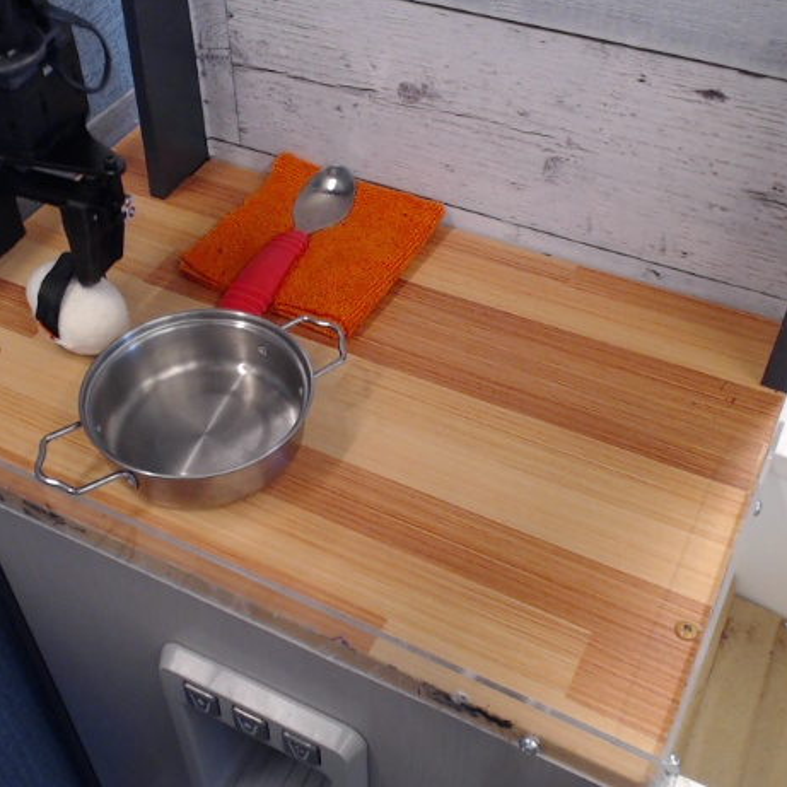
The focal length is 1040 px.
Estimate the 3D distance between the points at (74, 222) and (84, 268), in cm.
2.7
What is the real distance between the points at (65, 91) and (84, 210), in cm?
5.3
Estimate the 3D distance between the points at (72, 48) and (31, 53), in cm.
3.4
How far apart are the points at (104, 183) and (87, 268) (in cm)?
4.3
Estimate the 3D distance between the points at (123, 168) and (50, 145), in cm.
3.7
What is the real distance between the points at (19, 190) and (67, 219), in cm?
3.3
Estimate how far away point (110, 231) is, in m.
0.48
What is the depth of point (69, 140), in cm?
45.1
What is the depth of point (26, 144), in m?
0.43
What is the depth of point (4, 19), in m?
0.40
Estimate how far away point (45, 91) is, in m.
0.43
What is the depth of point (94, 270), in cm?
47.2
